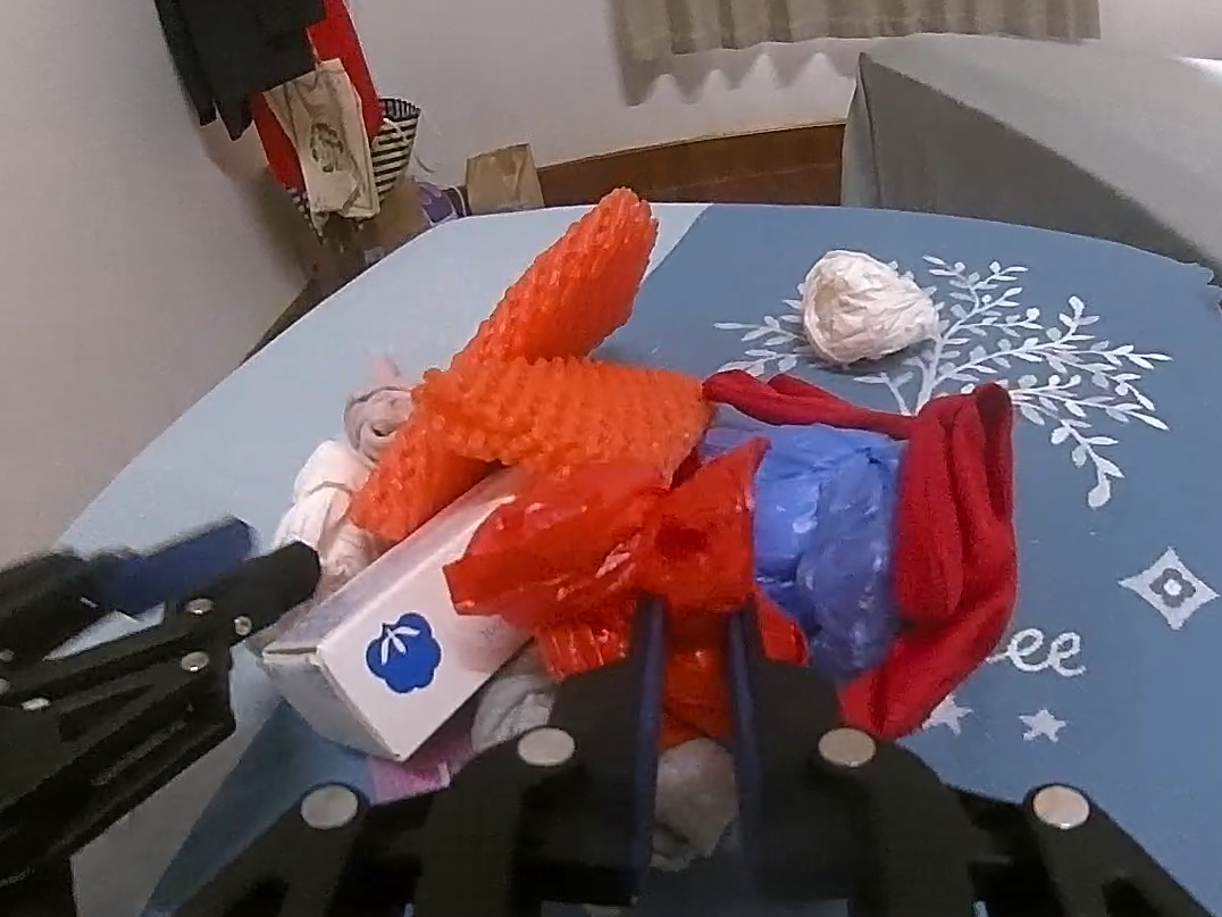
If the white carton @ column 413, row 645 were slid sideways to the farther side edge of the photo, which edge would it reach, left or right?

right

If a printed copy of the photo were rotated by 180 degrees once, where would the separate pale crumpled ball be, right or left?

left

